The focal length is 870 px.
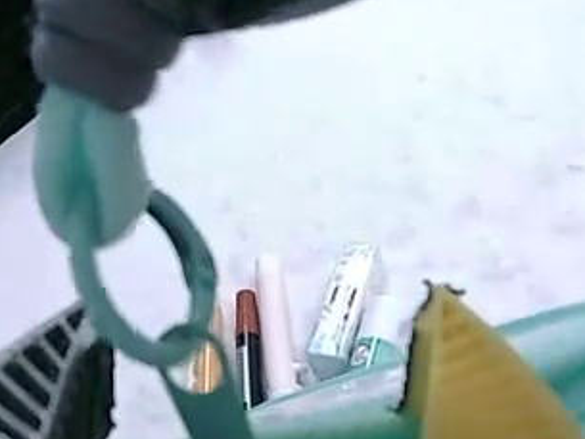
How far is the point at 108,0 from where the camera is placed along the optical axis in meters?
0.09

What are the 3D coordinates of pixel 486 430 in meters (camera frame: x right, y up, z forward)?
(0.022, -0.024, 0.109)

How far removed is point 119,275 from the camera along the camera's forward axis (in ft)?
1.32

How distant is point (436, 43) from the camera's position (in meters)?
0.47

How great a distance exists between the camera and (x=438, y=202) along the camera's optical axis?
39.0cm

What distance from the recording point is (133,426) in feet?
1.12

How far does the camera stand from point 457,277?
14.20 inches

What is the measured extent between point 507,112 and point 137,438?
0.22 m

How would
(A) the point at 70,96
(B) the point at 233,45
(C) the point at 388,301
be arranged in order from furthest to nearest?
1. (B) the point at 233,45
2. (C) the point at 388,301
3. (A) the point at 70,96

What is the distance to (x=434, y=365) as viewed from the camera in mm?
124

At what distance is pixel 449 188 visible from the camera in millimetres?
394

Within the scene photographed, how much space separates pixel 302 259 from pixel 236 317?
4.0 centimetres

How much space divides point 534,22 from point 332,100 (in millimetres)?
109

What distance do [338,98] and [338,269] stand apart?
0.389ft

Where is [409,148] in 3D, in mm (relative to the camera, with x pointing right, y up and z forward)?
(54, 33, 418)

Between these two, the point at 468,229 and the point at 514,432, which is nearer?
the point at 514,432

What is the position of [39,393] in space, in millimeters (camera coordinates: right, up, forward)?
(-31, -22, 107)

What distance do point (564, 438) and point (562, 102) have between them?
33.4 cm

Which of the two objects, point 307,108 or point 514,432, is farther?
point 307,108

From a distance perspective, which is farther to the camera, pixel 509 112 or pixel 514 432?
pixel 509 112

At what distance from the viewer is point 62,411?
10.5 centimetres

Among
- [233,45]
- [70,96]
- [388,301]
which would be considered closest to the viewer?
[70,96]

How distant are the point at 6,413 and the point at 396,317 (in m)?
0.26
